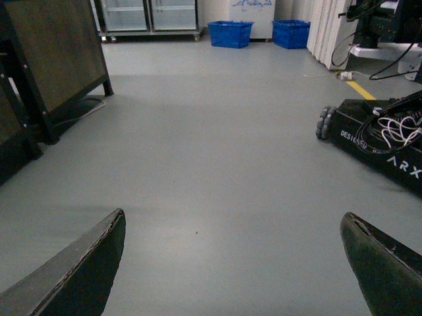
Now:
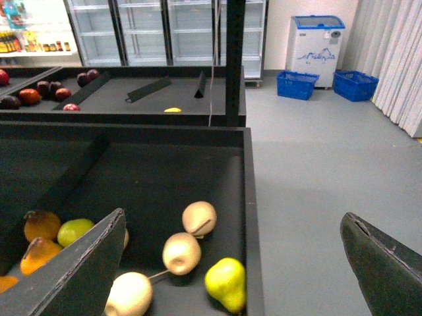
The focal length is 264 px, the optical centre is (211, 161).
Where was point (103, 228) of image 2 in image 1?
on the gripper
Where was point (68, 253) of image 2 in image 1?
on the gripper
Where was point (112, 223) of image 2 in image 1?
on the gripper
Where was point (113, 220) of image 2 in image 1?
on the gripper
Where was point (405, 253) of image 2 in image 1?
on the gripper
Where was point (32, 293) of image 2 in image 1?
on the gripper
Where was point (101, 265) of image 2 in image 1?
on the gripper
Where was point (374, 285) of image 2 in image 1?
on the gripper
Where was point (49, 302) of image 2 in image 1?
on the gripper
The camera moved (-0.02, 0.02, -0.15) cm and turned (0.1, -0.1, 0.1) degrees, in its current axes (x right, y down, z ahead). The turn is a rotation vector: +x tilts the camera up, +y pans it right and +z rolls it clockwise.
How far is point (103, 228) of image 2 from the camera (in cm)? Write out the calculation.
Match in image 1: it moves with the camera, so can't triangulate
Estimated depth ≈ 8.5 cm
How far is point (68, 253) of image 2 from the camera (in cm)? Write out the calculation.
Match in image 1: it moves with the camera, so can't triangulate
Estimated depth ≈ 7.4 cm
